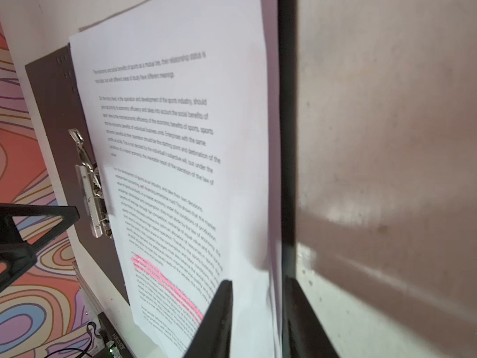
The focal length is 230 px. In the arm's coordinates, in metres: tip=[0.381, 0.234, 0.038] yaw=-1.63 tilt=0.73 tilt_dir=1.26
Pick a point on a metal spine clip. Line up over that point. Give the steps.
Metal spine clip: pixel (92, 188)
Going straight down, the gripper lands at: (283, 263)
Error right in the image: about -0.227 m
Error up in the image: about -0.024 m, ignoring height (the point only appears above the landing spot because of the viewpoint)
Image right, in the arm's axes = (cos(yaw), sin(yaw)) = (cos(-1.63), sin(-1.63)) = (-0.059, -0.998)
Image up, in the arm's axes = (-sin(yaw), cos(yaw)) = (0.998, -0.059)
Move = error right * image right + error up * image up = -0.227 * (-0.059, -0.998) + (-0.024) * (0.998, -0.059) = (-0.011, 0.228) m
Goal = tip + move = (0.381, 0.234) + (-0.011, 0.228) = (0.370, 0.462) m
Length of the move = sqrt((-0.011)^2 + 0.228^2) = 0.228 m
Lined up before moving (within 0.02 m)? 0.228 >= 0.02, so no
